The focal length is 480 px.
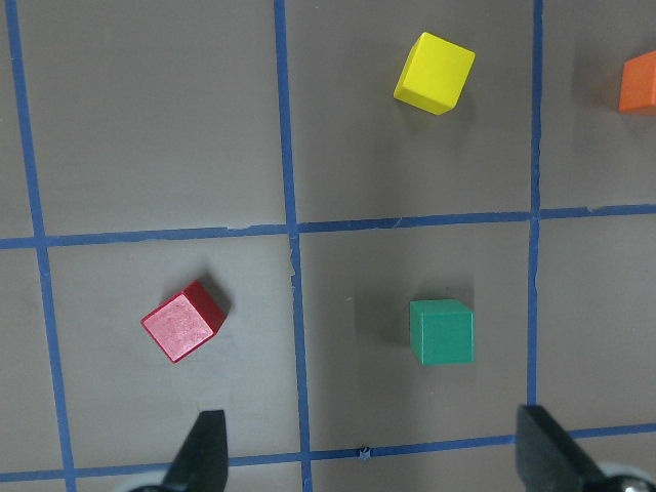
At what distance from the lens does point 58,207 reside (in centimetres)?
44.9

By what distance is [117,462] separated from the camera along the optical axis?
1.597ft

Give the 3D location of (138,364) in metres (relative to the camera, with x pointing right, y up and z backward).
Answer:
(-0.191, -0.116, -0.474)

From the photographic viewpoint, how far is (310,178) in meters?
0.459

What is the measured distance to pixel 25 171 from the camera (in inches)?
17.44

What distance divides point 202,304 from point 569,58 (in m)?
0.420

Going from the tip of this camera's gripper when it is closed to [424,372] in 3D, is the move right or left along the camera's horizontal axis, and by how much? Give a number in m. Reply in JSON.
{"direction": "right", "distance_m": 0.085}

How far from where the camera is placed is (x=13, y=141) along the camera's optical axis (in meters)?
0.439

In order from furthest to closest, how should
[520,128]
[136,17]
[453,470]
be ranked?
[453,470] → [520,128] → [136,17]

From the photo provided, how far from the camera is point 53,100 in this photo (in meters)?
0.436

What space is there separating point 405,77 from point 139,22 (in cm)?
24.6

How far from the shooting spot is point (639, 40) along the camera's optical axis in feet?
1.503

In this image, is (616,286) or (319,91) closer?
(319,91)

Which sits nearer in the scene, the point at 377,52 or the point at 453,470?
the point at 377,52

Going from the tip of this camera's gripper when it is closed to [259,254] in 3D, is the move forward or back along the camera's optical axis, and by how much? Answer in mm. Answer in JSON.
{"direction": "forward", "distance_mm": 306}

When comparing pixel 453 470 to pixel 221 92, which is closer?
pixel 221 92

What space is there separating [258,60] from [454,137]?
0.200m

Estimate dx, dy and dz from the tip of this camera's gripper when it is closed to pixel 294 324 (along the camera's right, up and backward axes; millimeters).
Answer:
(-49, -19, -318)

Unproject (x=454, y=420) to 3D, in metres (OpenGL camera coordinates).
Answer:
(0.130, -0.182, -0.501)

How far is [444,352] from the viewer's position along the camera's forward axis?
437mm

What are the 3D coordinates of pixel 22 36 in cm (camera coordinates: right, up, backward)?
(-27.9, 19.1, -42.7)

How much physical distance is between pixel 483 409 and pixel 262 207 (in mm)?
311

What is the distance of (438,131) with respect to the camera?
0.460 meters

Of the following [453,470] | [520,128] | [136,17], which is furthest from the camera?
[453,470]

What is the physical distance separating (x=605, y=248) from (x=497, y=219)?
11.8cm

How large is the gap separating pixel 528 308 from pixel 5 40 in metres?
0.560

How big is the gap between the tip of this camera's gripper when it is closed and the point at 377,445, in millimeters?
373
